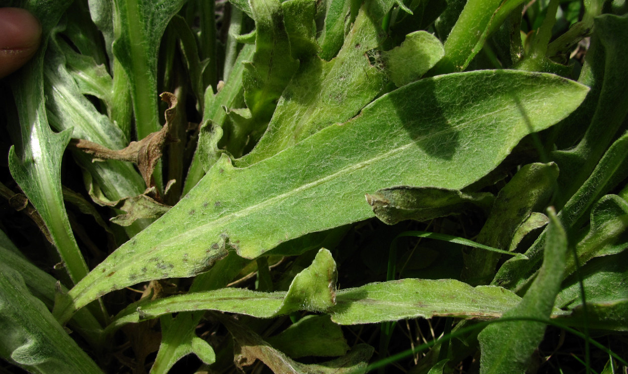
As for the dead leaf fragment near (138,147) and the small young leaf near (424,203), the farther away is the dead leaf fragment.
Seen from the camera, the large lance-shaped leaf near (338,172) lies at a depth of 5.4 in.
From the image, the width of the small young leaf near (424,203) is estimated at 0.3 in.
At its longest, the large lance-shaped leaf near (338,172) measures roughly 5.1 in.
